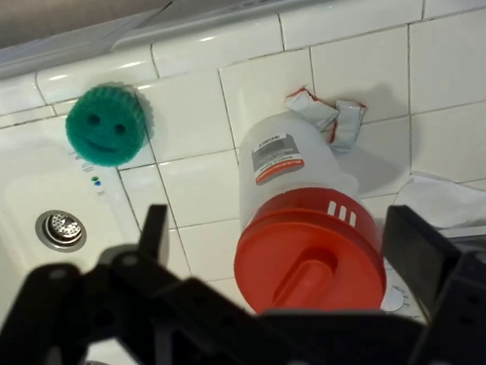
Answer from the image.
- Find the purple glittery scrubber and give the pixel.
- not in view
